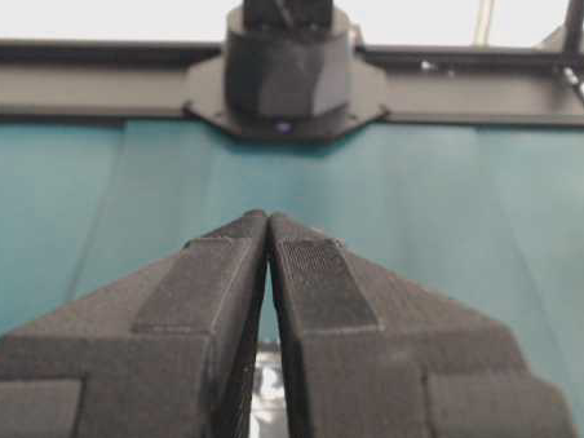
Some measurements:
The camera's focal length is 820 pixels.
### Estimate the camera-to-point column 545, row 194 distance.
Looks like 0.625 metres.

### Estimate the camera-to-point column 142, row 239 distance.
Looks like 0.559 metres.

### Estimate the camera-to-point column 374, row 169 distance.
Looks like 0.644 metres.

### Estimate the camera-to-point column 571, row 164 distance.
Looks like 0.666 metres.

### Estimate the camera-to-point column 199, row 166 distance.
Looks like 0.644 metres.

